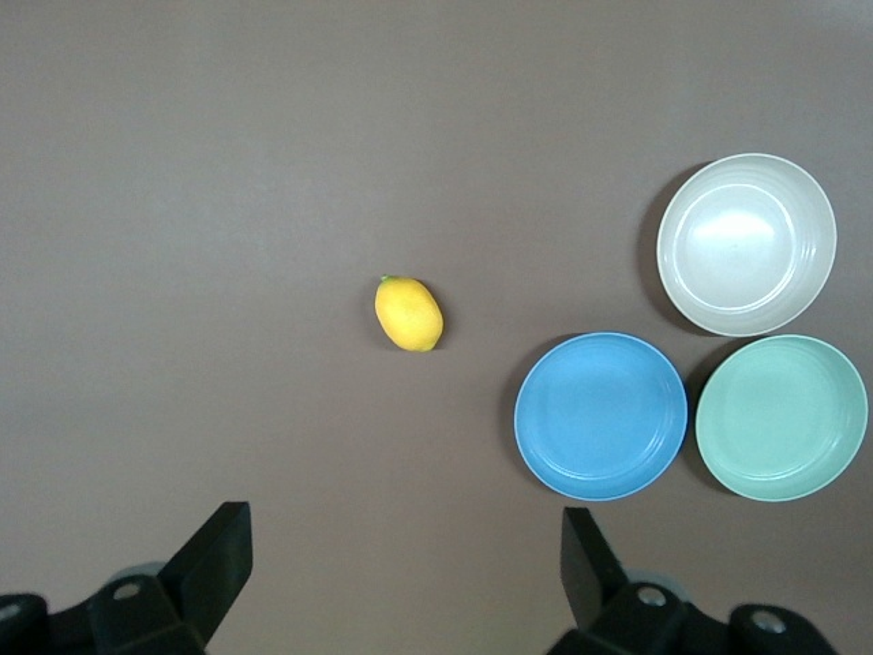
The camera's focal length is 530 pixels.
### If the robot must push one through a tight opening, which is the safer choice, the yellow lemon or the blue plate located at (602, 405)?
The yellow lemon

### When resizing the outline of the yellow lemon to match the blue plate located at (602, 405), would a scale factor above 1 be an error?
No

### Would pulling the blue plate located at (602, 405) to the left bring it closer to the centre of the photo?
Yes

